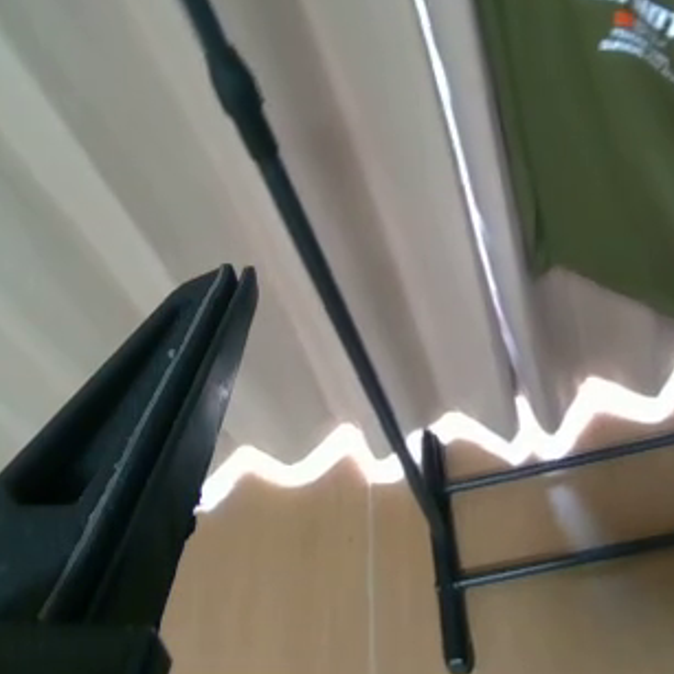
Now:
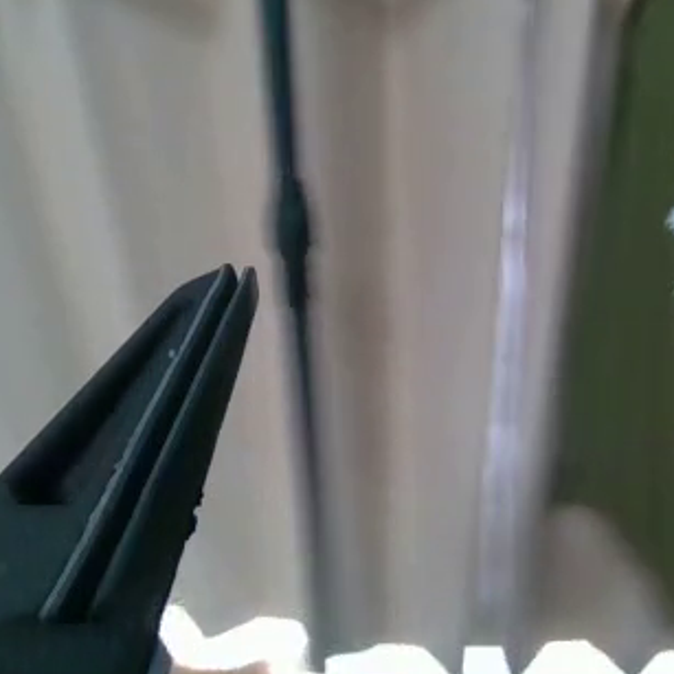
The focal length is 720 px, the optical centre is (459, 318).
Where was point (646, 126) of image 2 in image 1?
out of view
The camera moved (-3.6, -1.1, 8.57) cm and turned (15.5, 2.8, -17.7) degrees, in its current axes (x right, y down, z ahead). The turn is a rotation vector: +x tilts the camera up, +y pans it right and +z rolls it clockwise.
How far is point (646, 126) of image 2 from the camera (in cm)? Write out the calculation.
Same point in image 1: out of view, so can't triangulate
Estimated depth ≈ 47.5 cm
